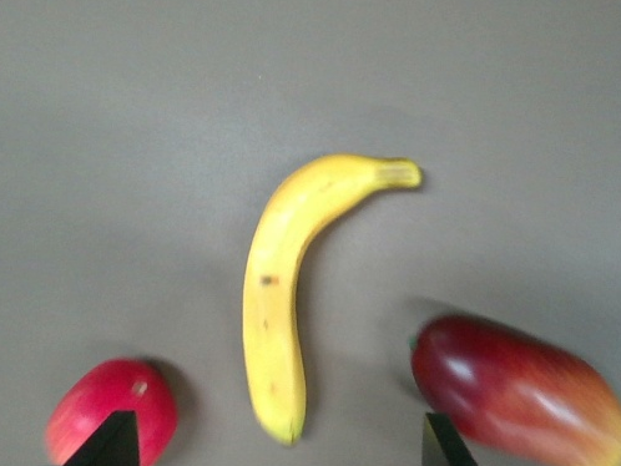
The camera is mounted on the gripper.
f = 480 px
Guess how far pixel column 356, row 218 is from the lens.
Answer: Depth: 12.4 in.
I'm wondering how far pixel column 356, row 218 is from pixel column 111, row 229.
Answer: Estimated: 7.1 in.
What's the camera's distance to pixel column 264, row 105?
Answer: 13.0 in or so.
Pixel column 496, row 0 is how far from the camera?
Answer: It's roughly 11.7 in from the lens.
